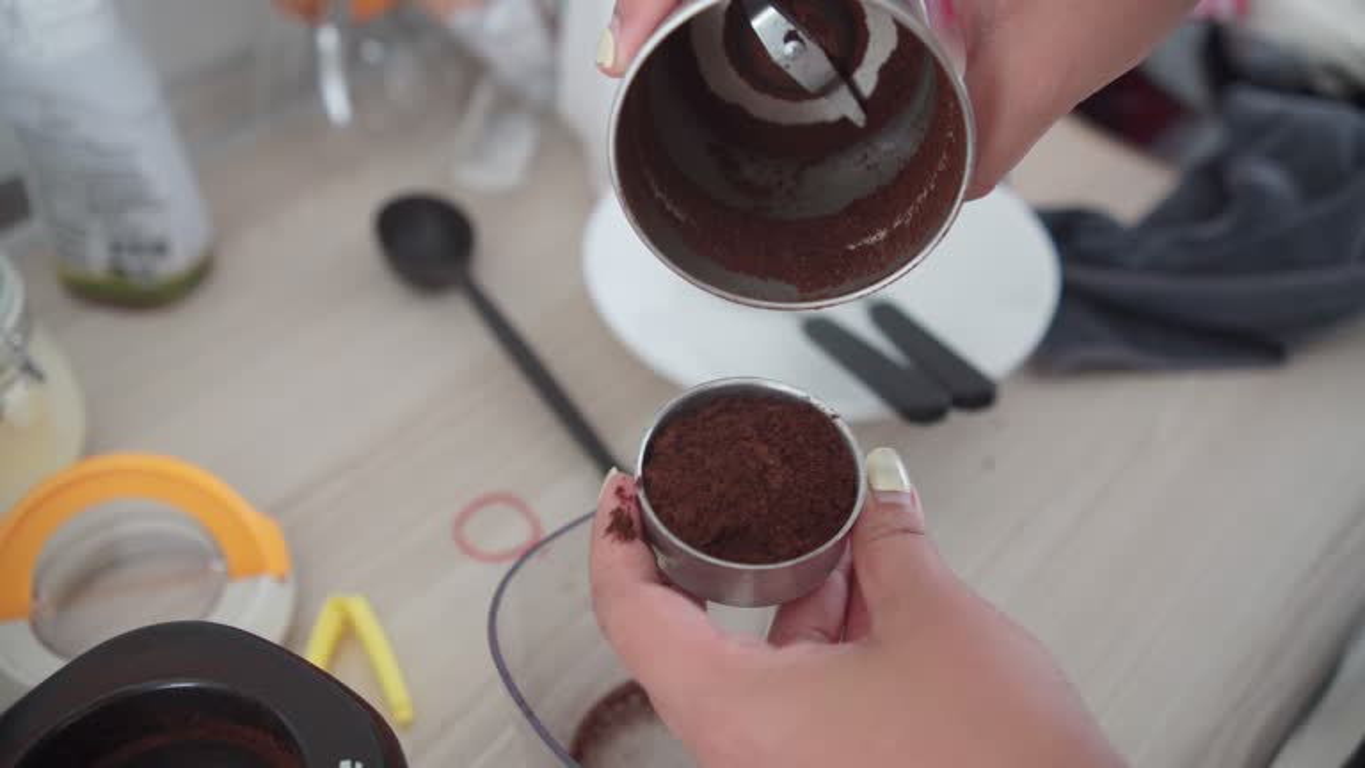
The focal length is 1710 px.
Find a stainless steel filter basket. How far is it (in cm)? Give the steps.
Location: (731, 573)
Opposite edges: (734, 379), (750, 607)
Size in pixels = √((750 − 734)² + (607 − 379)²) = 229 px
Physical size ≈ 6.3 cm
Depth = focal length × physical size ÷ size in pixels = 1710 × 6.3 ÷ 229 = 47.0 cm
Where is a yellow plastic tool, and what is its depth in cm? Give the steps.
Location: (372, 648)
Opposite edges: (324, 603), (413, 717)
Size in pixels = √((413 − 324)² + (717 − 603)²) = 145 px
Physical size ≈ 4.7 cm
Depth = focal length × physical size ÷ size in pixels = 1710 × 4.7 ÷ 145 = 55.4 cm
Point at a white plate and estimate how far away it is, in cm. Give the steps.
Location: (743, 340)
Opposite edges: (605, 319), (1060, 290)
Size in pixels = √((1060 − 605)² + (319 − 290)²) = 456 px
Physical size ≈ 17.4 cm
Depth = focal length × physical size ÷ size in pixels = 1710 × 17.4 ÷ 456 = 65.2 cm
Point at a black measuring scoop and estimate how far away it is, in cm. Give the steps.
Location: (447, 267)
Opposite edges: (393, 200), (614, 466)
Size in pixels = √((614 − 393)² + (466 − 200)²) = 346 px
Physical size ≈ 13.5 cm
Depth = focal length × physical size ÷ size in pixels = 1710 × 13.5 ÷ 346 = 66.7 cm
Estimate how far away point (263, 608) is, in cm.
54.6
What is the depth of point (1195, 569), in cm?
60.6
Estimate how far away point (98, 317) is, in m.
0.653
